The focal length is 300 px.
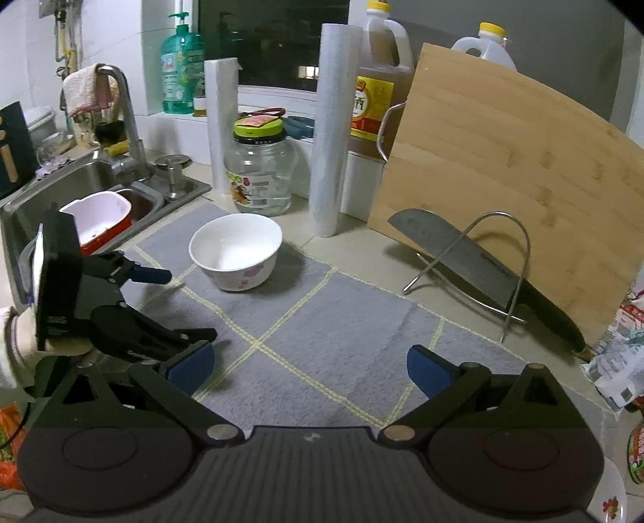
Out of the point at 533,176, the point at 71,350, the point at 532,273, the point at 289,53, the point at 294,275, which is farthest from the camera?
the point at 289,53

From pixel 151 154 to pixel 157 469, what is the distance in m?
0.834

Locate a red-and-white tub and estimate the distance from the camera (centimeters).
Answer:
(101,217), 51.2 centimeters

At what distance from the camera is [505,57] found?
242mm

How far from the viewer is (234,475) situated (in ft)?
0.133

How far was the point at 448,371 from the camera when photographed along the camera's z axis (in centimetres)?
9.9

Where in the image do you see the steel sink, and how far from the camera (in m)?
[73,185], 0.691 m

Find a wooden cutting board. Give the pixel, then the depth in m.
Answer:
(515,181), 0.258 m

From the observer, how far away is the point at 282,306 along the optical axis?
33.8cm

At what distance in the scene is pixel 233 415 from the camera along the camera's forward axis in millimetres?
242

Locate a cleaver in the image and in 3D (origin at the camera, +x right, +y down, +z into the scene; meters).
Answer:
(463,257), at (0.171, -0.020, 0.307)

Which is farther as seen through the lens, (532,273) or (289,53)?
(289,53)

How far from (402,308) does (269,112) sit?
454 mm

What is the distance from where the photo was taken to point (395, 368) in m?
0.287

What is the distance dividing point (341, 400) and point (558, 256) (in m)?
0.285

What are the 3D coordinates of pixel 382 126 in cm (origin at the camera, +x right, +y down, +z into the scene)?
(8.6, -18.1, 32.5)

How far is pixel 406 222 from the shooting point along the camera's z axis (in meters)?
0.334

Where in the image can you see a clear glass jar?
[262, 177]

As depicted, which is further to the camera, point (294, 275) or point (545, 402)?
point (294, 275)

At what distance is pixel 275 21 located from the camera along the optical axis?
18.14 inches

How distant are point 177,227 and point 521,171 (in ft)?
1.554

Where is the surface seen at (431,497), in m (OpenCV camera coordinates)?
(0.019, 0.034, 0.034)

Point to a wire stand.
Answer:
(483, 265)
